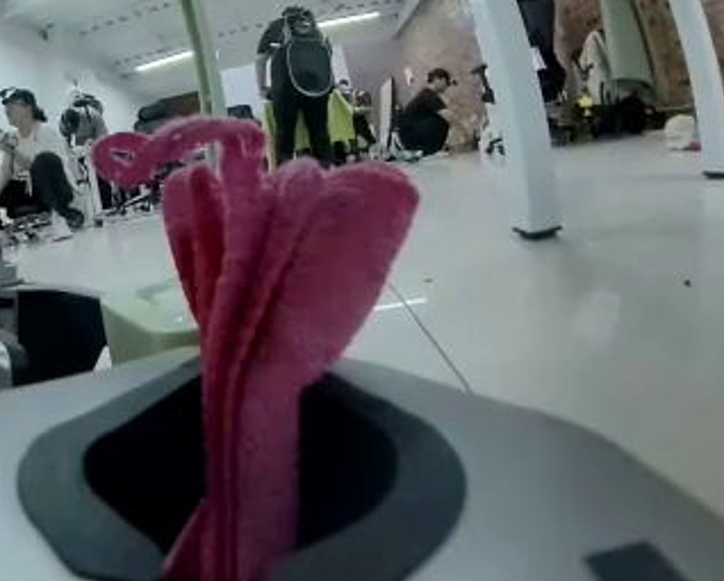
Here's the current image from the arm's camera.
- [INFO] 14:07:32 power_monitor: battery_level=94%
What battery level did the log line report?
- 94%
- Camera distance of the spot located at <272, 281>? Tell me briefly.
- Close to 76mm.
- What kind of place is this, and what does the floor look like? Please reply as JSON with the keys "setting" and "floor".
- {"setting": "large indoor workspace with several people", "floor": "smooth, shiny and pale"}
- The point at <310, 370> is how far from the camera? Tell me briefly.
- It's about 85mm away.
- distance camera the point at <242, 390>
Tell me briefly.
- 81mm or so.
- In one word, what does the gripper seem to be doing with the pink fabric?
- Holding
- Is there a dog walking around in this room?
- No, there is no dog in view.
